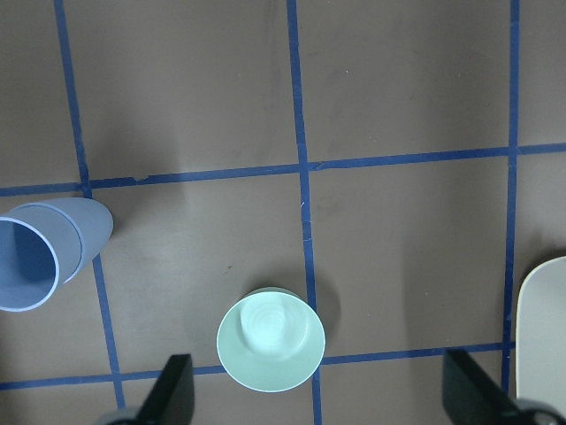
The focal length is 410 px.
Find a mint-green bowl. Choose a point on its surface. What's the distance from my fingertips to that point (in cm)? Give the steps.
Where the fingertips would meet: at (315, 360), depth ≈ 16.0 cm
Mint-green bowl: at (271, 340), depth ≈ 49.5 cm
Forward = object depth - fingertip depth = 49.5 - 16.0 = 33.5 cm
Right of the fingertips ≈ -2.7 cm
Down from the fingertips ≈ 9.6 cm
Total distance = sqrt(forward^2 + right^2 + down^2) = sqrt(33.5^2 + (-2.7)^2 + 9.6^2) = 35.0 cm
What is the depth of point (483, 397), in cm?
11.4
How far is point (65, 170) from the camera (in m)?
0.455
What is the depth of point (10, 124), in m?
0.444
